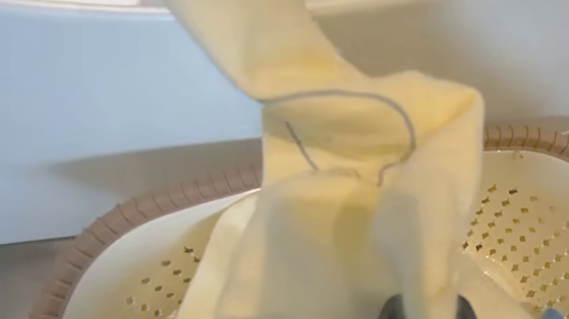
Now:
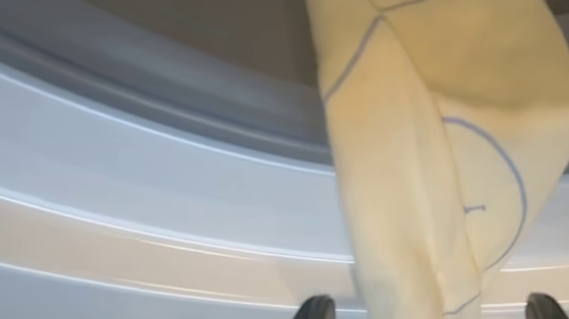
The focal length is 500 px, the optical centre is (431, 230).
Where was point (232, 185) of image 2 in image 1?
out of view
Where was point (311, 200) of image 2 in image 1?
out of view
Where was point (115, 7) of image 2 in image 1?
out of view
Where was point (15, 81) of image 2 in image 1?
out of view
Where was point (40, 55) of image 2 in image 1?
out of view
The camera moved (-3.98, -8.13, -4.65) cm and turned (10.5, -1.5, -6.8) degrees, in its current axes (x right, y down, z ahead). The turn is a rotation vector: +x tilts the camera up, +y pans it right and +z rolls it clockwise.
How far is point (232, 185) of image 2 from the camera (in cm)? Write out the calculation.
In image 1: out of view, so can't triangulate
Estimated depth: about 16.4 cm
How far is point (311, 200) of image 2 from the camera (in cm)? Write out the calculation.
In image 1: out of view, so can't triangulate
Estimated depth: about 17.4 cm
